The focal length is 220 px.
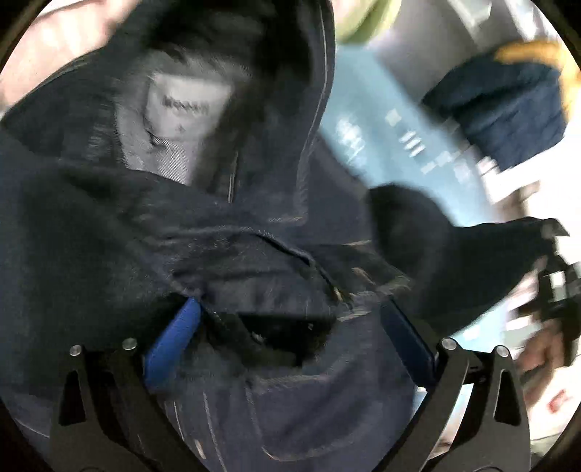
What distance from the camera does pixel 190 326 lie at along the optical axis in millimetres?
87

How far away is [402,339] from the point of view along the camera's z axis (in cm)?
7.7

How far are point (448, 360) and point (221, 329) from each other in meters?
0.108

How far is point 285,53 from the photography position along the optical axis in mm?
93

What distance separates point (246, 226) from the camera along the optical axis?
0.460ft

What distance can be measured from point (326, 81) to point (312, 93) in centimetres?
1.1

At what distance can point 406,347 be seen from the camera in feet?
0.237

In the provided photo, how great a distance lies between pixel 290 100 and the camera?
10.8 centimetres

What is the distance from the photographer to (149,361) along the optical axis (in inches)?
2.11

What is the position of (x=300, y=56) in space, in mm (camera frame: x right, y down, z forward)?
(7, -89, 89)

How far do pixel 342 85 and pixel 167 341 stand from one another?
41.6 cm

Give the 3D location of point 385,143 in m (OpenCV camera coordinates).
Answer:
(0.166, -0.150, 0.338)

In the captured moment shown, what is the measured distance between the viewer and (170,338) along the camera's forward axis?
0.070 m
